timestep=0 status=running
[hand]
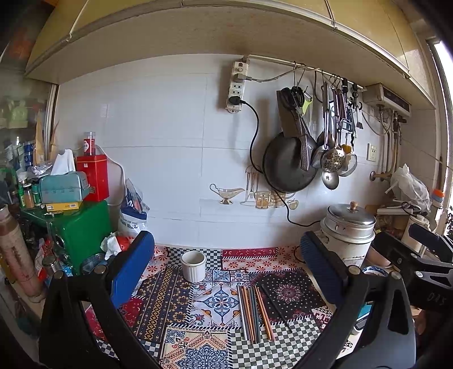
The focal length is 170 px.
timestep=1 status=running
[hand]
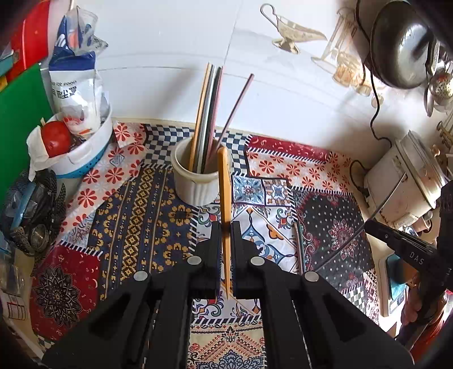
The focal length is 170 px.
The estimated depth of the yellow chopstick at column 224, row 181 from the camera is 11.1 cm.
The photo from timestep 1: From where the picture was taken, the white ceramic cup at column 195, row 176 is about 23.2 cm away.
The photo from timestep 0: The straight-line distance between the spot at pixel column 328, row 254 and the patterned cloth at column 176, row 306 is 53.9 cm.
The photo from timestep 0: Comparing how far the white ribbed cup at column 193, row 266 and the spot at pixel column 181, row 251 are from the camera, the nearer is the white ribbed cup at column 193, row 266.
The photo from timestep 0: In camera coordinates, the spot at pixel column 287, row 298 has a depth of 47.7 cm.
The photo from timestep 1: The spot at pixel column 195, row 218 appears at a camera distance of 29.0 cm.
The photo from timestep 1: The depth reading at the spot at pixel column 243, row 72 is 27.8 cm.
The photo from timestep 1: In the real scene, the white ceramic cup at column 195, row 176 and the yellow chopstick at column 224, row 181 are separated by 12.7 cm, point to point.
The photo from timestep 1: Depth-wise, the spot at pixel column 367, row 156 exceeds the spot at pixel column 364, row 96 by 16.3 cm.
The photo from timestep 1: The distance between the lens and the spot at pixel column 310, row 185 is 40.5 cm.
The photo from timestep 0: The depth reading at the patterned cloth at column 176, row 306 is 42.8 cm.
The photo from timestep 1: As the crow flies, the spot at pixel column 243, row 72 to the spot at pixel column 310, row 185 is 30.6 cm.
